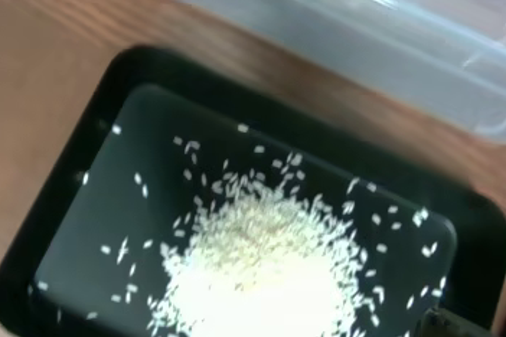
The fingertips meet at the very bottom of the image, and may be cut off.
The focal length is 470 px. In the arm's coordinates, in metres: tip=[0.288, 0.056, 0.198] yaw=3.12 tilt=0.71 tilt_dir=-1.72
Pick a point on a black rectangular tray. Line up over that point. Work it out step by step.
Black rectangular tray: pixel (160, 97)
Where the gripper would land: (157, 303)
Gap right in the image ≈ -0.002 m
Gap up in the image ≈ 0.137 m
Image right, in the arm's axes = (cos(yaw), sin(yaw)) = (cos(3.12), sin(3.12)) = (-1.000, 0.022)
Image up, in the arm's axes = (-sin(yaw), cos(yaw)) = (-0.022, -1.000)
Move = gap right × image right + gap up × image up = -0.002 × (-1.000, 0.022) + 0.137 × (-0.022, -1.000) = (-0.001, -0.137) m
Target = tip + move = (0.288, 0.056) + (-0.001, -0.137) = (0.287, -0.081) m
Distance to move = √((-0.001)² + (-0.137)²) = 0.137 m
Lined up to begin with (within 0.02 m)? 0.137 ≥ 0.02, so no
